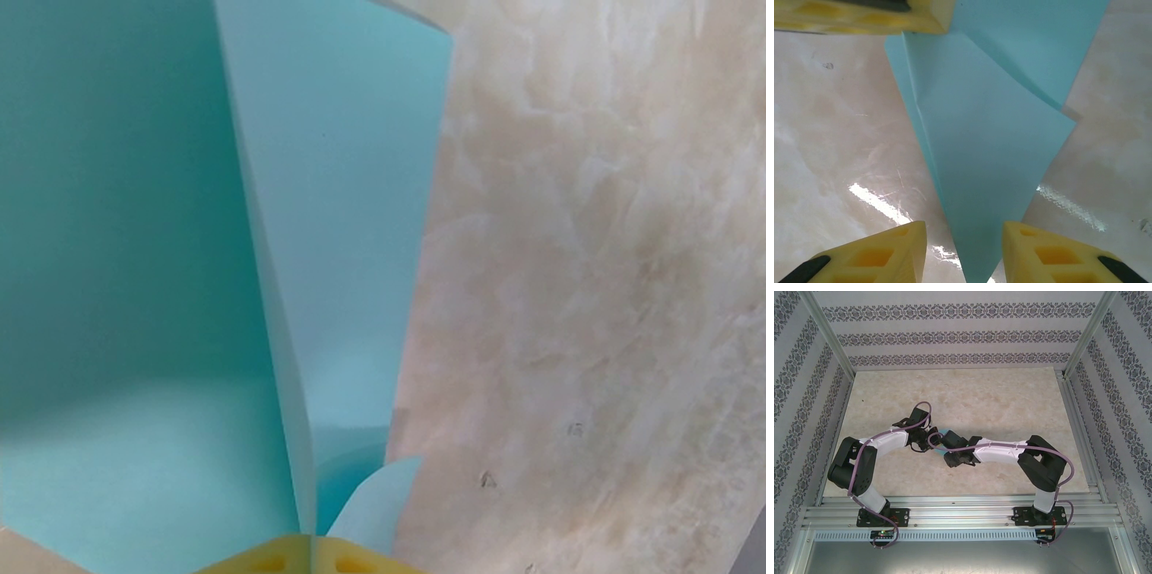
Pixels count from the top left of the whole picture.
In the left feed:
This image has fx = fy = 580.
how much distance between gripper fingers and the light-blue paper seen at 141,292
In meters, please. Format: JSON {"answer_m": 0.055}
